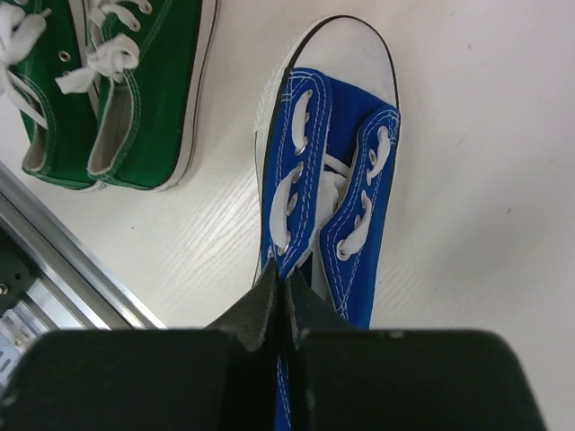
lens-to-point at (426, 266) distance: 27.8 centimeters
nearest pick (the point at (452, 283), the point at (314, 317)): the point at (314, 317)
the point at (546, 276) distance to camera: 26.2 centimeters
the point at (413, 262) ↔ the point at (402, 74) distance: 15.1 centimeters
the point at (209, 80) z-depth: 30.7 centimeters
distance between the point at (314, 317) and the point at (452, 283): 22.9 centimeters
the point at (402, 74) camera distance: 27.8 centimeters
